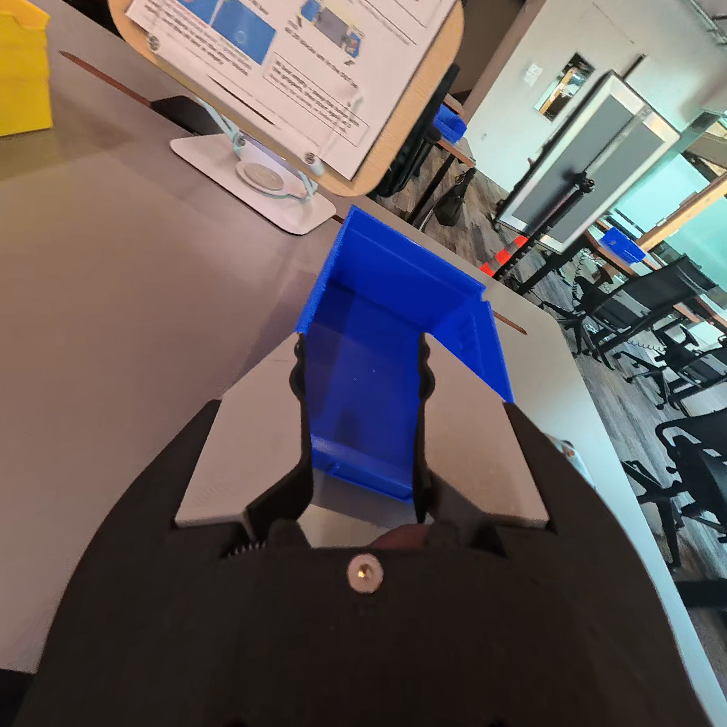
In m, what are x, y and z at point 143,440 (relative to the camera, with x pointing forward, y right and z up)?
(0.221, -0.159, -0.056)

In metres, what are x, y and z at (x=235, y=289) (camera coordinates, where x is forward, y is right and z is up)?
(0.343, -0.144, 0.083)

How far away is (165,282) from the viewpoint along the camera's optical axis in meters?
0.306

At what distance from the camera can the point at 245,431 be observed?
0.265 ft

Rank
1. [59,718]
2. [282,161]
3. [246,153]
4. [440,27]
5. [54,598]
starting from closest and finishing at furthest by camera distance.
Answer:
[59,718] < [54,598] < [440,27] < [246,153] < [282,161]

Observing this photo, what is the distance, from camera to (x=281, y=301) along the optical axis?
36.7 cm

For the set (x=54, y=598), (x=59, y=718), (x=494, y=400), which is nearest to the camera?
(x=59, y=718)

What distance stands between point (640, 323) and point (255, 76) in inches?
133.09

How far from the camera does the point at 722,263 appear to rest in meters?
4.577

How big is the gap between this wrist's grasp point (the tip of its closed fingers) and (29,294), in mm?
279

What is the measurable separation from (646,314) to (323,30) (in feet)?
10.780

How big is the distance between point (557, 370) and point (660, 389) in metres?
3.806

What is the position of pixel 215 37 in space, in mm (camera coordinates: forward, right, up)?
(330, -161, 353)

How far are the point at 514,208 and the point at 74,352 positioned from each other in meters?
0.892

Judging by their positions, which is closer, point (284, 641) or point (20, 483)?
point (284, 641)

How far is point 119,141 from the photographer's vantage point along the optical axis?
39.3 cm

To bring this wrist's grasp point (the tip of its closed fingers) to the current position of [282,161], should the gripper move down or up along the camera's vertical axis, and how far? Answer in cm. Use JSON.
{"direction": "up", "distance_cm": 36.6}

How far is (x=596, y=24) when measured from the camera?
173.07 inches

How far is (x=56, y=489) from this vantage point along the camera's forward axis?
0.186m

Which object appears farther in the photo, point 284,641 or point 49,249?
point 49,249

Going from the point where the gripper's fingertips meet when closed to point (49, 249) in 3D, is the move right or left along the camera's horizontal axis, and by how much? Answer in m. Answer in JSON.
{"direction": "left", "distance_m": 0.275}

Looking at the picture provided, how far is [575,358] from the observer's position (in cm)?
281.0

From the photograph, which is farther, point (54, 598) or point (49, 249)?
point (49, 249)

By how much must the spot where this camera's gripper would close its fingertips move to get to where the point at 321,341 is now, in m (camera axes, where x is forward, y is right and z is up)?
(0.208, -0.049, 0.012)

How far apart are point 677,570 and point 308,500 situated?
262.4 centimetres

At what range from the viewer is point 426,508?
79mm

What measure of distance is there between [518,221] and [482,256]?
2.699 m
